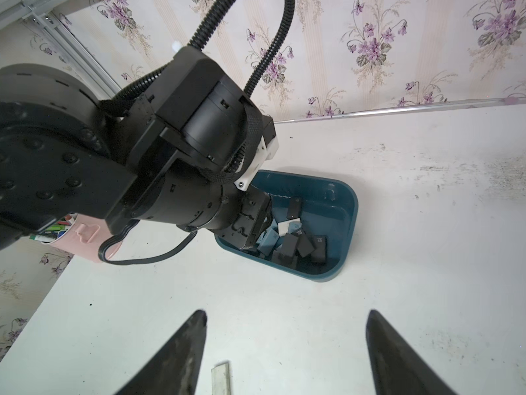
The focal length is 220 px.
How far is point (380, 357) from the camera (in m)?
0.081
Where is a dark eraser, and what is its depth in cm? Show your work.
Position in the image: (318, 255)
Opposite edges: (318, 235), (318, 262)
Size in pixels = 262 - 235 = 27 px
True size ≈ 4.5 cm
Distance from the camera = focal length * true size / size in pixels = 220 * 4.5 / 27 = 36.7 cm
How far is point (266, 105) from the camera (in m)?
0.637
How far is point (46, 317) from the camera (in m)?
0.504
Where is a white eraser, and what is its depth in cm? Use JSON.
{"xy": [283, 225], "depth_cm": 43.2}
